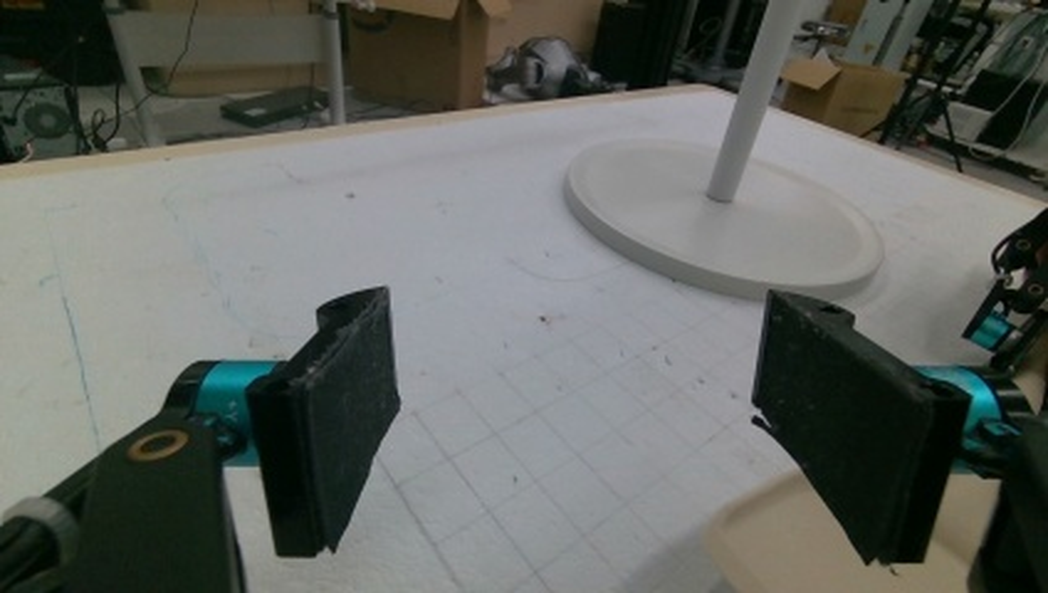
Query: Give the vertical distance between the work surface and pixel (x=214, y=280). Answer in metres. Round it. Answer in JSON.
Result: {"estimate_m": 0.00}
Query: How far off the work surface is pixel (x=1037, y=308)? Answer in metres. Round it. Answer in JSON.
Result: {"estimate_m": 0.04}
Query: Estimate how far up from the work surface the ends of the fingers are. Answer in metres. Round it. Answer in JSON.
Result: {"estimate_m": 0.09}
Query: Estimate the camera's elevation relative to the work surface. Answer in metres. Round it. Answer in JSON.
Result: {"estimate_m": 0.16}
